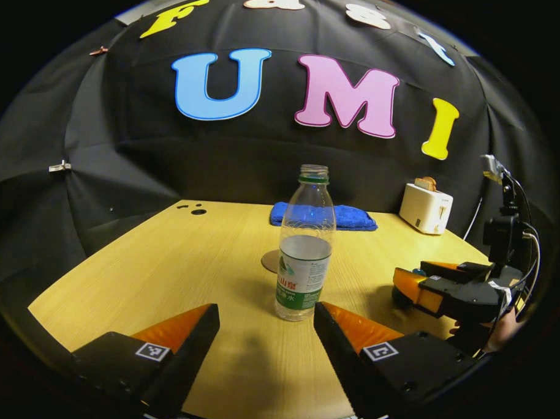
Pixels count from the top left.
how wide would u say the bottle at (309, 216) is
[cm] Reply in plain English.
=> To grasp the bottle at (309, 216), the gripper must open about 5.5 cm.
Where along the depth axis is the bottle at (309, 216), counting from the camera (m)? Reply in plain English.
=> The bottle at (309, 216) appears at a camera distance of 0.182 m.
